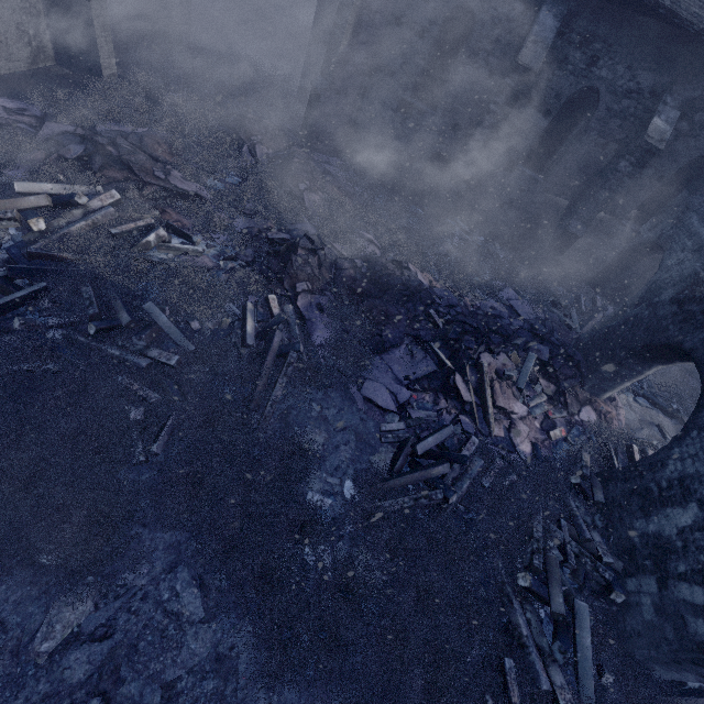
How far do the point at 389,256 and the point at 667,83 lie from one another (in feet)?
29.7

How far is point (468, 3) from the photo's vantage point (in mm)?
9742

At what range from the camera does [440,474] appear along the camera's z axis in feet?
21.0

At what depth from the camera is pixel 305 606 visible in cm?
462

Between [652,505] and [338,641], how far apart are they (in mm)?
6148

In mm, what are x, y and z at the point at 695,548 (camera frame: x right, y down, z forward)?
(5512, 3149, 5645)

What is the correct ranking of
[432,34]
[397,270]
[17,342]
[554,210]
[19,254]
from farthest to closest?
[554,210]
[432,34]
[397,270]
[19,254]
[17,342]

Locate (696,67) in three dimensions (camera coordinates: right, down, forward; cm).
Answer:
(933, -769, 952)

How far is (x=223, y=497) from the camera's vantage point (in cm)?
518

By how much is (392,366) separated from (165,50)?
15309mm

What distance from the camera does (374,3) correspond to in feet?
32.2

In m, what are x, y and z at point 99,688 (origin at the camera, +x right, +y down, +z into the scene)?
(-2.72, 3.62, 3.79)

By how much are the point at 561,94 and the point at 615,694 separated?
46.5 ft

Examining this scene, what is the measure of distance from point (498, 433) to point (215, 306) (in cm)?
674

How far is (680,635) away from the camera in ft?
17.4

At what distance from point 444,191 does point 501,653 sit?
1199cm

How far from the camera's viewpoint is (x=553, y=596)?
18.7 ft

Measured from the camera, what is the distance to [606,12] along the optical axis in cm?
923

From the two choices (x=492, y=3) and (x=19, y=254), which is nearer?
(x=19, y=254)

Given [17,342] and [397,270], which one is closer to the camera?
[17,342]

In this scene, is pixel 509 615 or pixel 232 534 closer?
pixel 232 534

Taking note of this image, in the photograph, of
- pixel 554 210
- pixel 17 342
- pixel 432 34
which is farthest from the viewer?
pixel 554 210

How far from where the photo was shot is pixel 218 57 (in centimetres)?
1423
